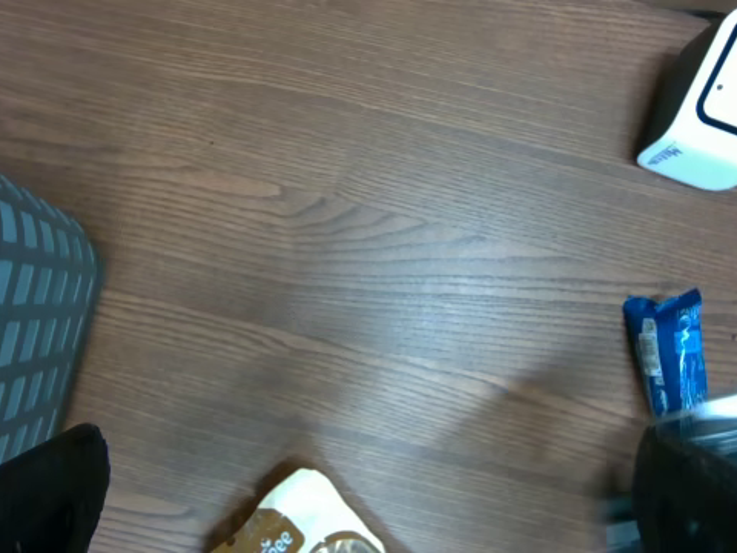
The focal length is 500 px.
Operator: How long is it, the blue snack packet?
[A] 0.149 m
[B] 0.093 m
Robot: [B] 0.093 m
